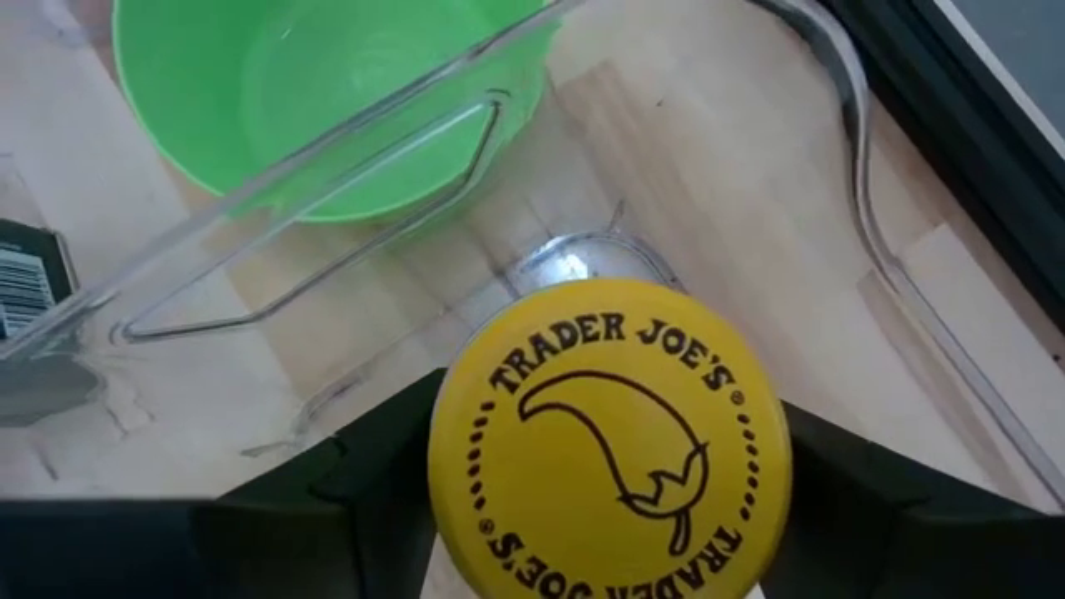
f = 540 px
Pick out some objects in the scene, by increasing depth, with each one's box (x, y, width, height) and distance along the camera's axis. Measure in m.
- green plastic bowl: [113, 0, 441, 223], 0.180 m
- clear plastic container: [0, 0, 1065, 511], 0.190 m

